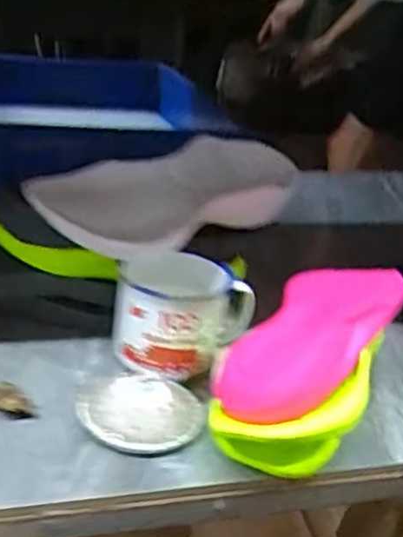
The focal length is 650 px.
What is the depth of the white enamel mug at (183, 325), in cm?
63.2
